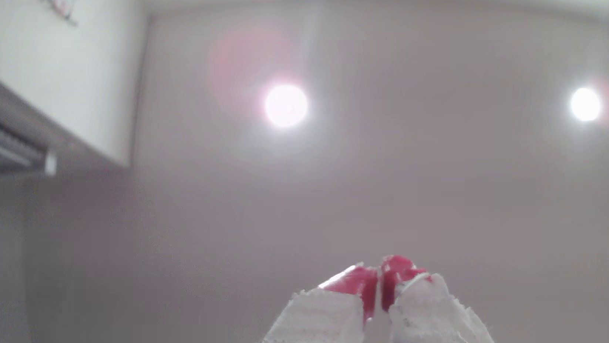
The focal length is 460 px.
what is distance of the surface at (395,72) to the camera
1) 1122 mm 2) 787 mm 3) 1600 mm
2) 787 mm

what is distance of the surface at (195,100) to the camera
1) 263 mm 2) 149 mm 3) 463 mm 4) 816 mm
4) 816 mm

what is distance of the surface at (238,168) to the camera
1) 1358 mm 2) 788 mm
2) 788 mm

what is distance of the surface at (235,332) to the camera
1) 744 mm 2) 73 mm 3) 343 mm 4) 158 mm
1) 744 mm

what is distance of the surface at (481,182) to the camera
1) 741 mm 2) 1608 mm
1) 741 mm

